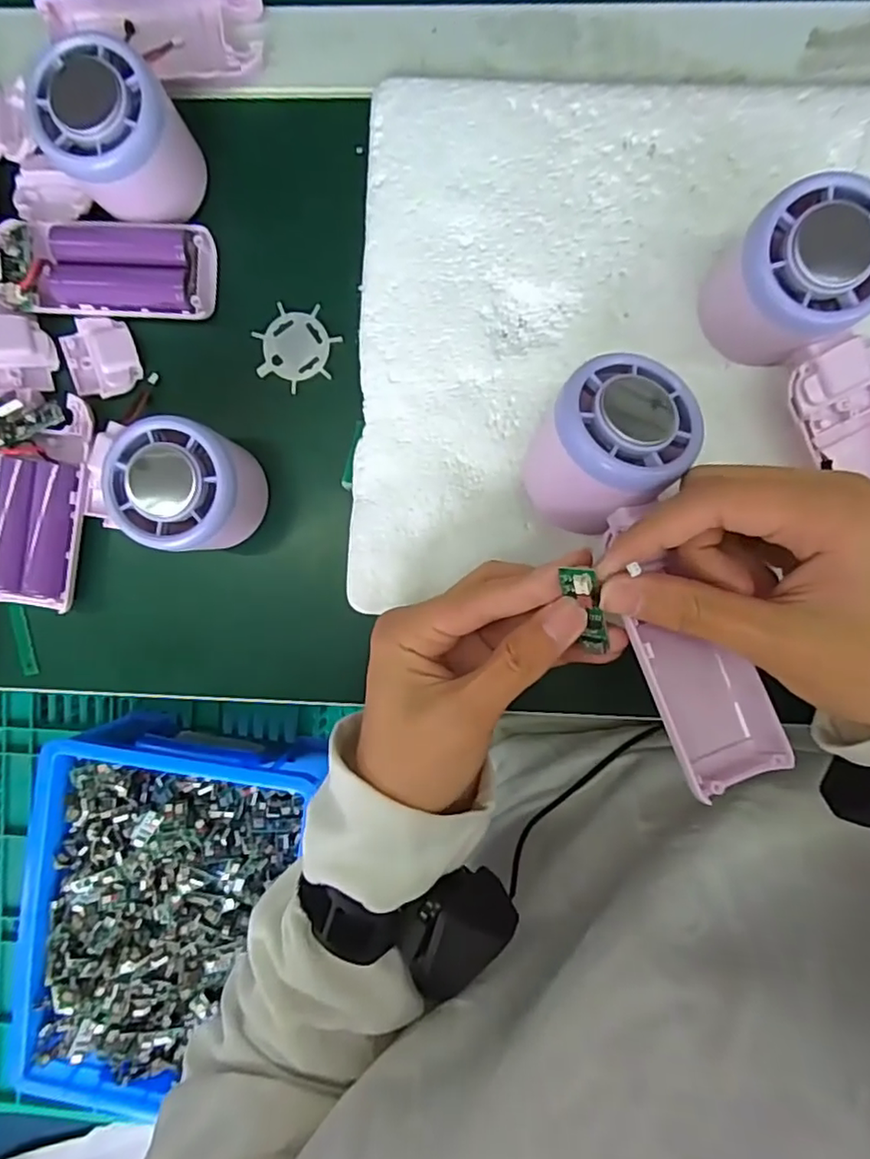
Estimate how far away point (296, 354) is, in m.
0.295
